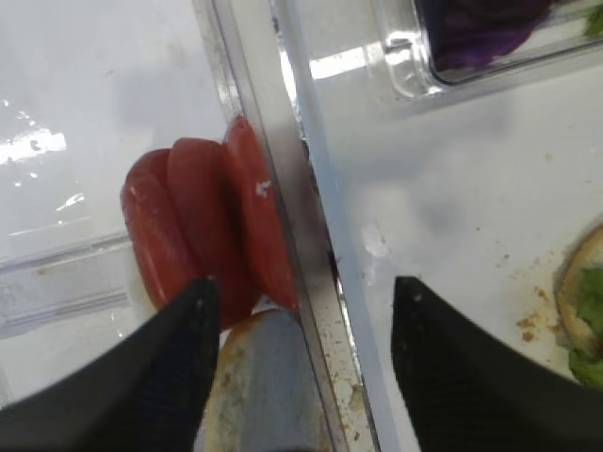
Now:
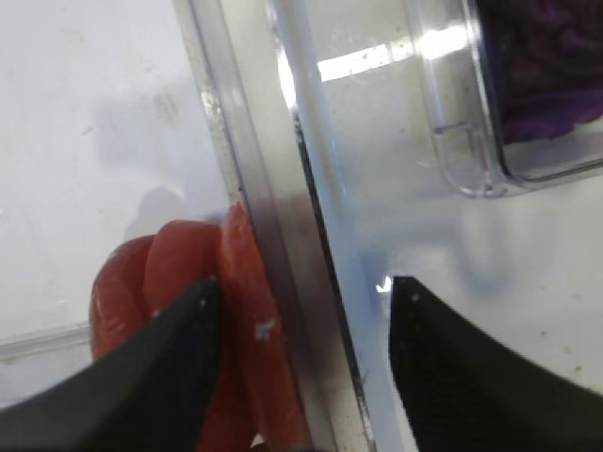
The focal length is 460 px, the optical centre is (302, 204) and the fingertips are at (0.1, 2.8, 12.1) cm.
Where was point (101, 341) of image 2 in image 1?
[136, 213]
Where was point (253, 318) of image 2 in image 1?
[255, 179]
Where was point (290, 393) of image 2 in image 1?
[284, 253]
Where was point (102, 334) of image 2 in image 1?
[137, 208]
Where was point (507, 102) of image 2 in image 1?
[441, 40]
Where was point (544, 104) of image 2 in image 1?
[469, 40]
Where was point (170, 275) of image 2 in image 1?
[187, 169]
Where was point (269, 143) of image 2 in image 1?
[261, 82]
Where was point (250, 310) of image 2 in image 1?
[253, 176]
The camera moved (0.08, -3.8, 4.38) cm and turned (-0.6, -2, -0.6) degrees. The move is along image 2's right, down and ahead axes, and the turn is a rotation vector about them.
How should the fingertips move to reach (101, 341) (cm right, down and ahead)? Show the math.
Same point in image 1: (136, 213)
Lens distortion: small
With the camera's turn undone = (136, 213) rotated by (0.6, 2, 0.6) degrees = (154, 206)
Shift in y = 206 − 341 = -135 px
Pixels from centre = 206 − 204 = 2 px
Depth = (focal length × move down − pixels from centre × move ahead) ÷ shift = (460 × (-3.8) − 2 × 4.38) ÷ (-135) = (-1748 − 8.76) ÷ (-135) = -1756.76 ÷ (-135) = 13.0 cm
Right of the camera = (x − centre x) × depth ÷ focal length = (101 − 302) × 13.0 ÷ 460 = -5.7 cm
Down from the camera = (y − centre y) × depth ÷ focal length = (341 − 204) × 13.0 ÷ 460 = 3.9 cm
From the fingertips = (right, down, depth) − fingertips = (-5.7, 3.9, 13.0) − (0.1, 2.8, 12.1) = (-5.8, 1.1, 0.9) cm
Would closing now pinch that exact spot? no
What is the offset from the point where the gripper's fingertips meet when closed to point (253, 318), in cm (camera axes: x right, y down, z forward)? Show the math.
Same point in image 1: (255, 179)
Lens distortion: small
With the camera's turn undone = (255, 179) rotated by (0.6, 2, 0.6) degrees = (271, 174)
Shift in y = 174 − 318 = -144 px
Pixels from centre = 174 − 204 = -30 px
Depth = (focal length × move down − pixels from centre × move ahead) ÷ shift = (460 × (-3.8) − (-30) × 4.38) ÷ (-144) = (-1748 − (-131.4)) ÷ (-144) = -1616.6 ÷ (-144) = 11.2 cm
Right of the camera = (x − centre x) × depth ÷ focal length = (253 − 302) × 11.2 ÷ 460 = -1.2 cm
Down from the camera = (y − centre y) × depth ÷ focal length = (318 − 204) × 11.2 ÷ 460 = 2.8 cm
From the fingertips = (right, down, depth) − fingertips = (-1.2, 2.8, 11.2) − (0.1, 2.8, 12.1) = (-1.3, 0.0, -0.9) cm
Would closing now pinch that exact spot? yes
